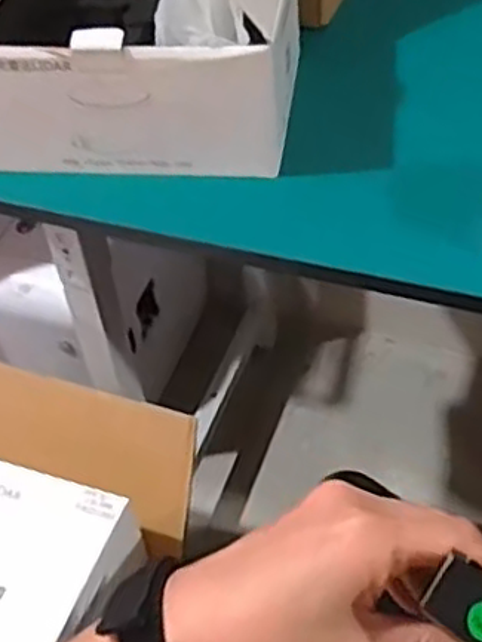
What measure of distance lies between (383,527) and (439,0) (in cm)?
70.7

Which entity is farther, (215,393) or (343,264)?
(215,393)

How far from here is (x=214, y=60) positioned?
0.624 meters

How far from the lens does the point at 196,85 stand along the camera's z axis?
641mm

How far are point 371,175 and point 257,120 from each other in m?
0.118

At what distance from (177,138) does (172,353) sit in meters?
0.859

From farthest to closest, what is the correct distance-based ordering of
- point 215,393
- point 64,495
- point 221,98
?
point 215,393
point 64,495
point 221,98

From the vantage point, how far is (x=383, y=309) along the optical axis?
1.537m

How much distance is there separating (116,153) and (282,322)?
33.38 inches

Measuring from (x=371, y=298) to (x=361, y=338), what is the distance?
7.4cm

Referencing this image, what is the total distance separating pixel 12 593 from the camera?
0.867m

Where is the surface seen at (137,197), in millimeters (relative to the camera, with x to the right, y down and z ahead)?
(-90, -107, 740)

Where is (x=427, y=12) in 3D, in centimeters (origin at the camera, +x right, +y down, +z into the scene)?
(19.7, -32.5, 88.1)

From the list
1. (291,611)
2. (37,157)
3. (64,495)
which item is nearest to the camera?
(291,611)

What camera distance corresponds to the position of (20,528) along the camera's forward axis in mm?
904

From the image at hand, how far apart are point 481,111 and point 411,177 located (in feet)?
0.359

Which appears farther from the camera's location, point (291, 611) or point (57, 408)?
point (57, 408)

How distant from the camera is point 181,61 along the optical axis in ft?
2.058

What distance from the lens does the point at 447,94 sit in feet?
2.571

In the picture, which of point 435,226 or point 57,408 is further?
point 57,408

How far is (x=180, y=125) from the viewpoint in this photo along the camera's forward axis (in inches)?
26.66

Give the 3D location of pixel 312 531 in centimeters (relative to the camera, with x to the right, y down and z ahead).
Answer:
(2.8, 8.3, 35.0)

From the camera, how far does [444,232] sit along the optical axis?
2.309 ft
